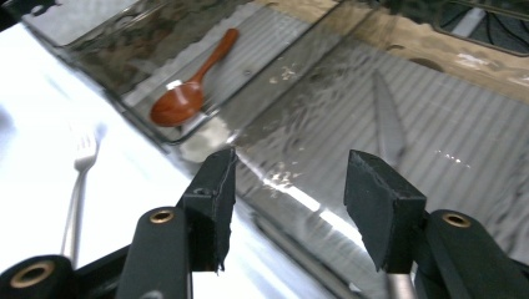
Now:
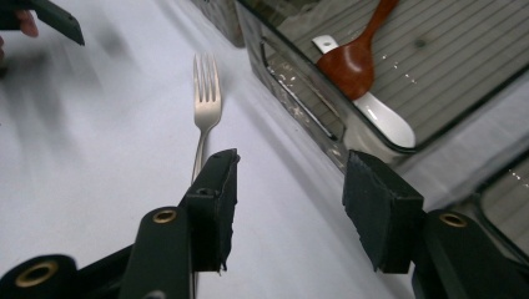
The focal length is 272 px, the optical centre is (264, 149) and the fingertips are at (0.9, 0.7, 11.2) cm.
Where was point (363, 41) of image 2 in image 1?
[196, 79]
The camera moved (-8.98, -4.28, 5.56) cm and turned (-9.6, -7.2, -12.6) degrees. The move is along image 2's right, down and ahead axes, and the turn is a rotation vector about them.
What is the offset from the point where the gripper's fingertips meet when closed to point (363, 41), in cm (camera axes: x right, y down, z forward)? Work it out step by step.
Same point in image 1: (196, 79)
Lens distortion: small
With the camera's turn undone = (196, 79) rotated by (9.6, 7.2, 12.6) degrees = (251, 20)
Shift in x = 251 - 363 = -112 px
Pixels from centre = 251 - 264 = -13 px
Depth = (focal length * move right - pixels from centre * move ahead) / shift = (272 * (-8.98) - (-13) * 5.56) / (-112) = (-2442.56 - (-72.28)) / (-112) = -2370.28 / (-112) = 21.2 cm
Right of the camera = (x - centre x) * depth / focal length = (363 - 264) * 21.2 / 272 = 7.7 cm
Down from the camera = (y - centre y) * depth / focal length = (41 - 149) * 21.2 / 272 = -8.4 cm
From the fingertips = (right, down, depth) - fingertips = (7.7, -8.4, 21.2) - (0.9, 0.7, 11.2) = (6.8, -9.1, 10.0) cm
Between the fingers? no
